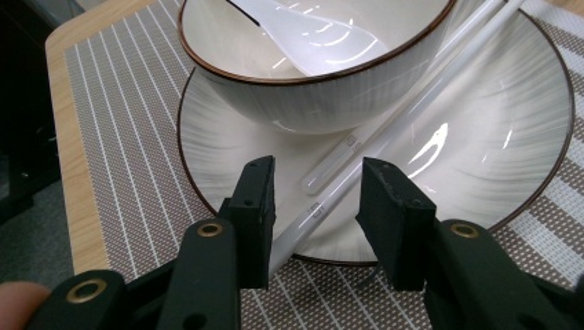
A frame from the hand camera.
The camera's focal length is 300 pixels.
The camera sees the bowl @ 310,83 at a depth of 4 in.
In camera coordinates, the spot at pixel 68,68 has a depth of 10 in.
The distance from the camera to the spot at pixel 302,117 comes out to 4 in.
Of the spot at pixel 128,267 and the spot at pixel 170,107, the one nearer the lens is the spot at pixel 128,267.
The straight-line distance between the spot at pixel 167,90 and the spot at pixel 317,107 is 6 in.
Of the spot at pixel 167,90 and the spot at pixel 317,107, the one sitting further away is the spot at pixel 167,90.
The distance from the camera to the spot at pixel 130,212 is 7 in.
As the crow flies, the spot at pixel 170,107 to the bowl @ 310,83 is 6 in.
